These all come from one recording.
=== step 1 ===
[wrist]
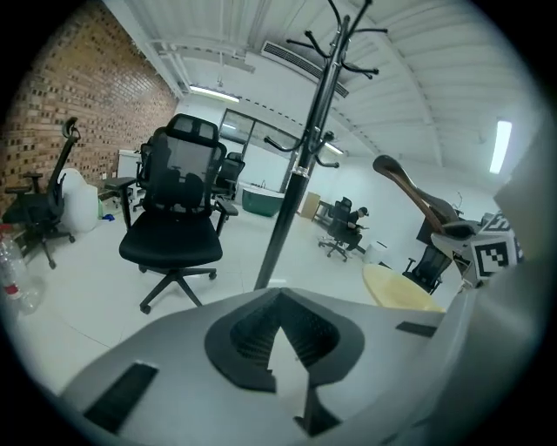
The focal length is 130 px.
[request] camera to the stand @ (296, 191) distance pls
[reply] approx. 0.39 m
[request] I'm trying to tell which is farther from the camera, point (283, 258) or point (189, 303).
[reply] point (283, 258)
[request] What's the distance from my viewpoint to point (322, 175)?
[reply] approx. 5.46 m
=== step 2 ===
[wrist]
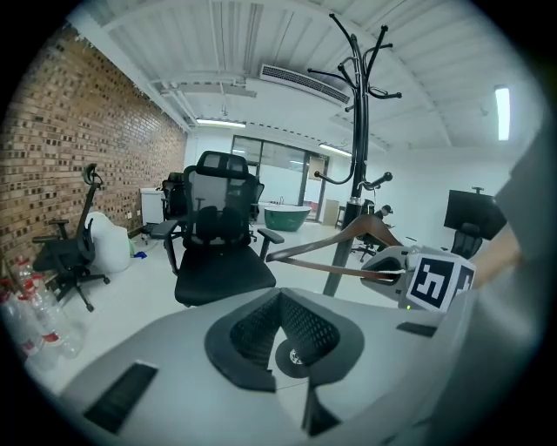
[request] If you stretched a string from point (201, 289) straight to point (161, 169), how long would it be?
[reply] approx. 3.51 m
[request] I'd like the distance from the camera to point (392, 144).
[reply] approx. 3.28 m
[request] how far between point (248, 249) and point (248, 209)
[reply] approx. 0.31 m
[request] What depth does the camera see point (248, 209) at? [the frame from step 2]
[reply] approx. 1.00 m
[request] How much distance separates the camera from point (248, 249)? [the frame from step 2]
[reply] approx. 1.00 m
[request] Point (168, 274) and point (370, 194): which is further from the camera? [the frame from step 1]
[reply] point (370, 194)
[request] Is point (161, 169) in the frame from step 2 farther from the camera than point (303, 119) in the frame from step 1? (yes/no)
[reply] no
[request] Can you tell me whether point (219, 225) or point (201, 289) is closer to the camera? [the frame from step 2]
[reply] point (201, 289)
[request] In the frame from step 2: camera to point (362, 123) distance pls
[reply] approx. 0.33 m
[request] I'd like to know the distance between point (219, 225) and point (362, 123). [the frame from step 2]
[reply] approx. 0.98 m
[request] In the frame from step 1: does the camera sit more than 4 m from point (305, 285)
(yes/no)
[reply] no
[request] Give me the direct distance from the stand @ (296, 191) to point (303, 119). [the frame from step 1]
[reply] approx. 4.78 m
